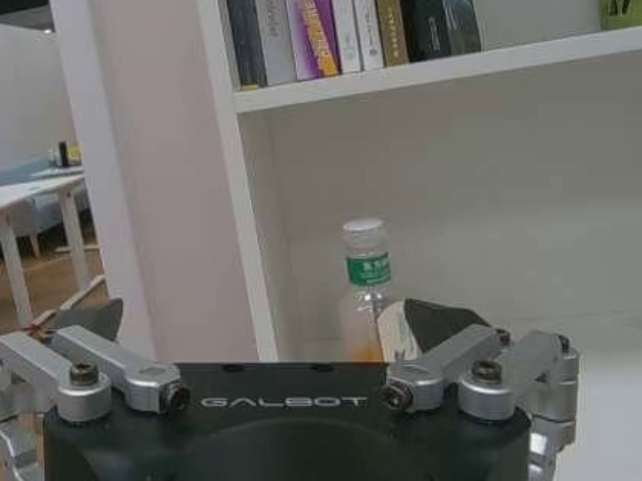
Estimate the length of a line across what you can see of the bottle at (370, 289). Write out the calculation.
Actual size ≈ 4.2 cm
Edge pixels: (348, 288), (392, 291)
Size in the image = √((392 - 348)² + (291 - 288)²) = 44 px
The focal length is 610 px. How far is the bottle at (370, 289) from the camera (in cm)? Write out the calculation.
Distance = focal length · actual size / size in the image = 610 · 4.2 / 44 = 58.2 cm
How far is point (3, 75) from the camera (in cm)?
593.0
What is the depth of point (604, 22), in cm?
68.1
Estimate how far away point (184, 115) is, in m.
0.800
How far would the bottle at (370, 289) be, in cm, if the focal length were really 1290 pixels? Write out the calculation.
Distance = focal length · actual size / size in the image = 1290 · 4.2 / 44 = 123.1 cm
